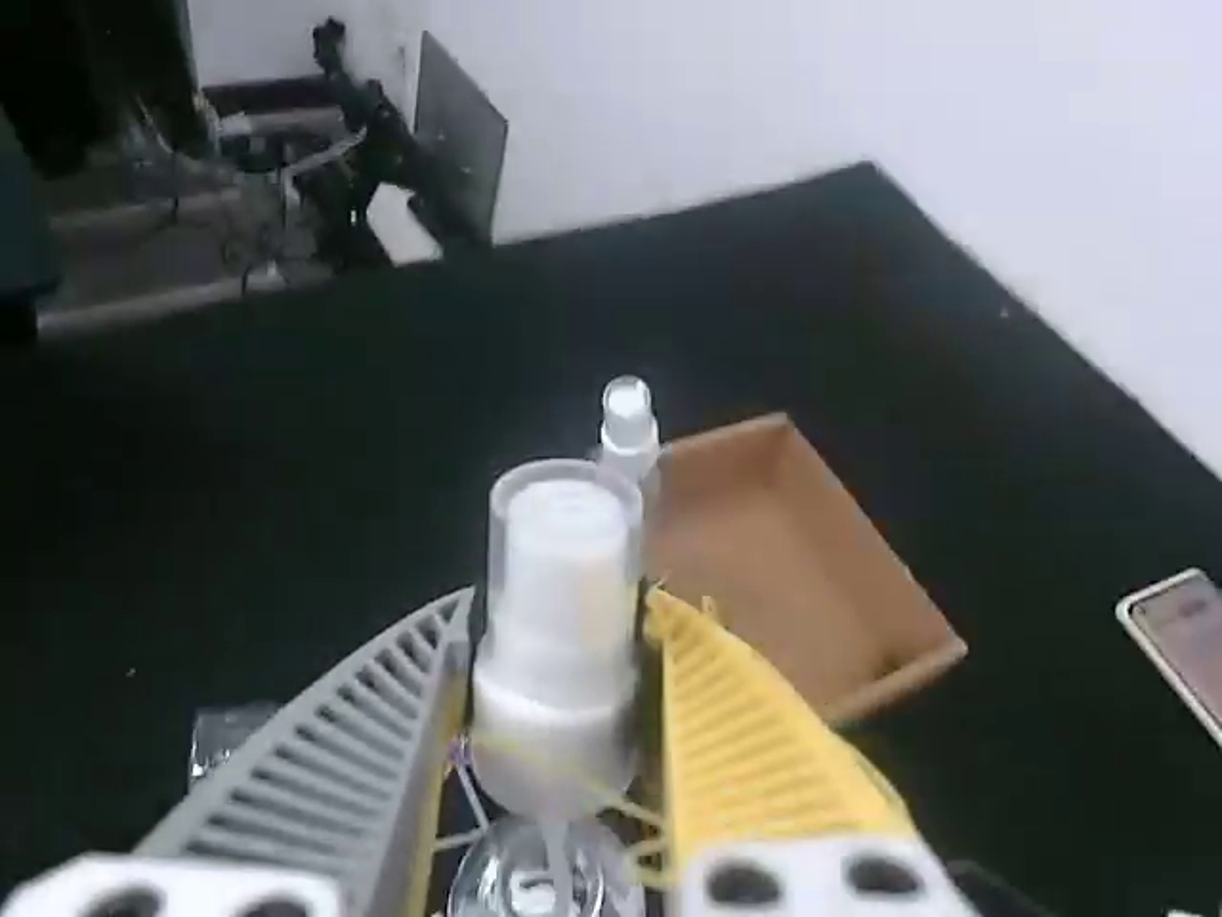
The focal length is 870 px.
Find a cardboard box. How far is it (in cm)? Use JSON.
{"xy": [757, 530], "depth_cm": 49.6}
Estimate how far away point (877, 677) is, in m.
0.45
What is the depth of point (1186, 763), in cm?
45.6
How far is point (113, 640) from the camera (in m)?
0.41
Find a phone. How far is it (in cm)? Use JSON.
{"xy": [1173, 616], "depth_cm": 51.5}
